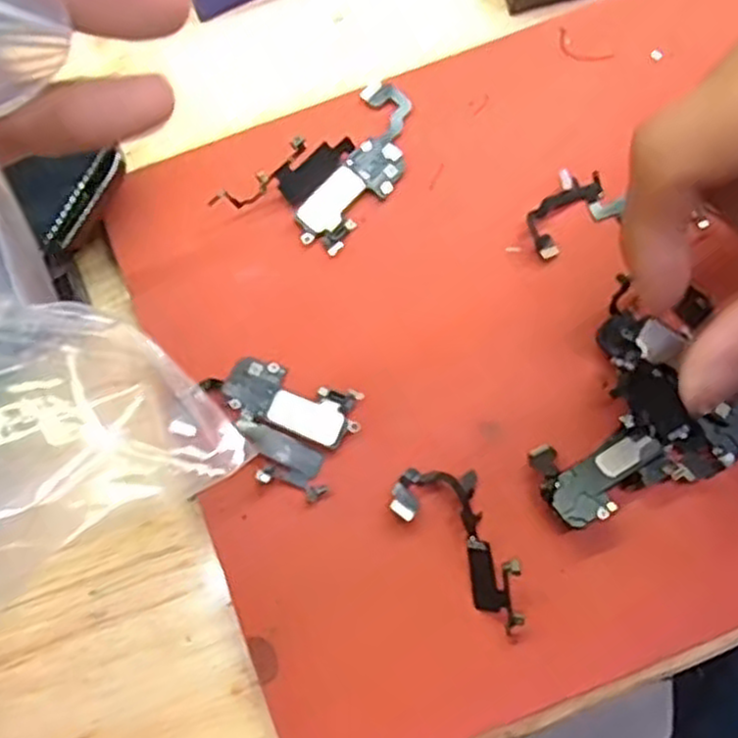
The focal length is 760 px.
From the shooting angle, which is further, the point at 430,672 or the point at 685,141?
the point at 430,672

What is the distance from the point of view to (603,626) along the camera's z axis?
0.221 metres

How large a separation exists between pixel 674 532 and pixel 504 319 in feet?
0.261

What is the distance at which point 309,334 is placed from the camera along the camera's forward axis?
9.10 inches

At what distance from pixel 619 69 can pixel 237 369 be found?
0.520ft

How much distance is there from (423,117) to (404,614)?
154mm

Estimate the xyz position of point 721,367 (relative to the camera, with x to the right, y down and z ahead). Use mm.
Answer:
(82, 0, 178)

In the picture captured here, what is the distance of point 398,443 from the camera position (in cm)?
22.6

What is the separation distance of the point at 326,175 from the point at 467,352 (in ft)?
0.233

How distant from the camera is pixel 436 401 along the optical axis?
0.229 meters

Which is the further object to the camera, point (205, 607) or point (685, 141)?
point (205, 607)

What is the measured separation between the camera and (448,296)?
0.774ft

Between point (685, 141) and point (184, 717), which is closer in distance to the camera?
point (685, 141)

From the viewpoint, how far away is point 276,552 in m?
0.221

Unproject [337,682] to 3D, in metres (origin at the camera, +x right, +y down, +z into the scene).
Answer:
(-0.009, 0.089, 0.216)

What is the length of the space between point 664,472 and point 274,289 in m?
0.127

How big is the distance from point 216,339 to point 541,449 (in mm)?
103

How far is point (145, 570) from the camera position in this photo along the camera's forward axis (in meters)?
0.229

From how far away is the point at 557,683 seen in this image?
8.55 inches

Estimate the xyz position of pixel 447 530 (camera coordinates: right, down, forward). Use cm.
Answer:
(2.3, 4.7, 22.1)

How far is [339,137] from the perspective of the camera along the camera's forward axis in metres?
0.242
